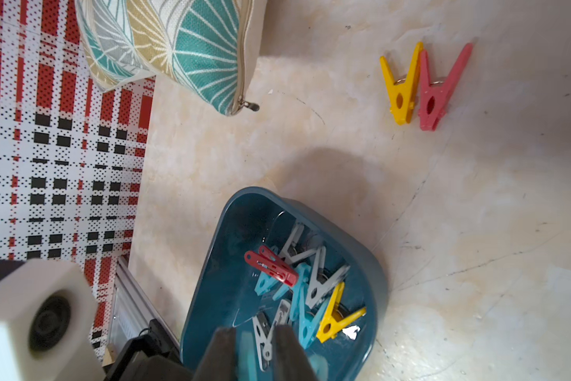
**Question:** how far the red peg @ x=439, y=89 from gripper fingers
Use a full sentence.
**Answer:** The gap from the gripper tips to the red peg @ x=439, y=89 is around 19.8 cm.

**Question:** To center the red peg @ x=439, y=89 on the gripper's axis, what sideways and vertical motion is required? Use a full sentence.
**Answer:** The sideways and vertical offset from the gripper's axis to the red peg @ x=439, y=89 is 12.6 cm to the right and 7.0 cm up.

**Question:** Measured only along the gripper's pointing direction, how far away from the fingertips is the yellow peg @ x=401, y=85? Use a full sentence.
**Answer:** Depth-wise, along the approach, the yellow peg @ x=401, y=85 lies in front of the fingers by 15.4 cm.

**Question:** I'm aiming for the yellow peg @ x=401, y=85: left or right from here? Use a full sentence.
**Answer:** To grasp the yellow peg @ x=401, y=85, the jaws have to slide right.

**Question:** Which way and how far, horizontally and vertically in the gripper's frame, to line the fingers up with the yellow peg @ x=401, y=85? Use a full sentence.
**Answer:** The alignment correction needed for the yellow peg @ x=401, y=85 in the end effector's frame is 10.9 cm to the right and 7.1 cm up.

